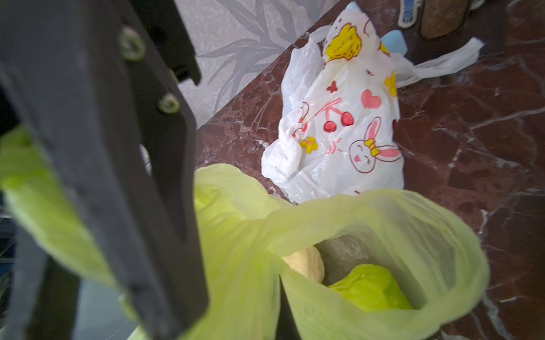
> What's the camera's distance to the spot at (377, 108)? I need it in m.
0.26 meters.
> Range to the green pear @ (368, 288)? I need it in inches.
8 inches.
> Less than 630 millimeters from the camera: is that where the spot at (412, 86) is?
Yes.
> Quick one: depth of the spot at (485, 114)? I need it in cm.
26 centimeters.
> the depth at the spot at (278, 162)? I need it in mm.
335 millimeters.
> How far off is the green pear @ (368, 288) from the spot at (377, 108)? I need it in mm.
210 millimeters.
